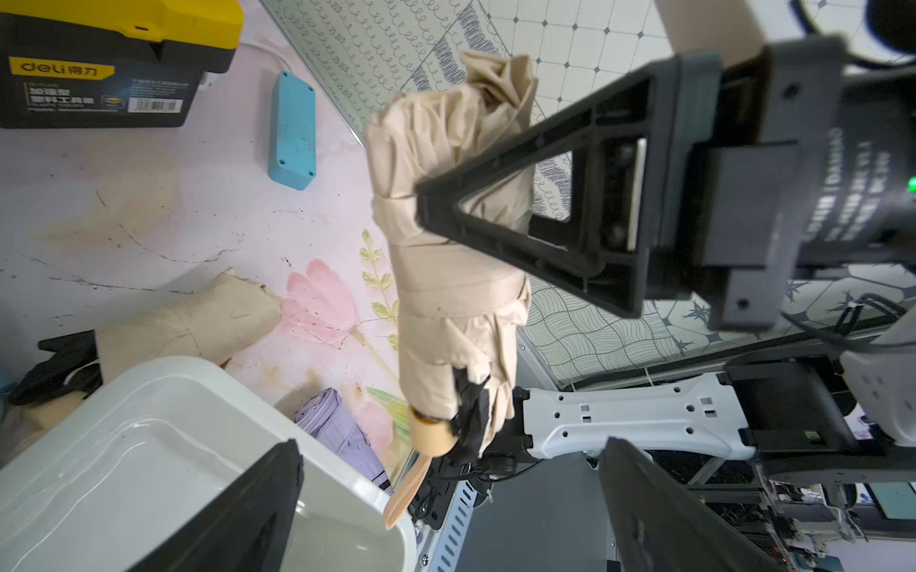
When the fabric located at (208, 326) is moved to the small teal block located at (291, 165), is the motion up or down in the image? up
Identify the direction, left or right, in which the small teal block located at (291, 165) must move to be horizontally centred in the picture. right
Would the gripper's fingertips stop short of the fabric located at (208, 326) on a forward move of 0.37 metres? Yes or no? No
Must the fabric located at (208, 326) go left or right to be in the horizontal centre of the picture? right
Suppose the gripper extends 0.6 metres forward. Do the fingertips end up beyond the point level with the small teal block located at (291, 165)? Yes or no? Yes
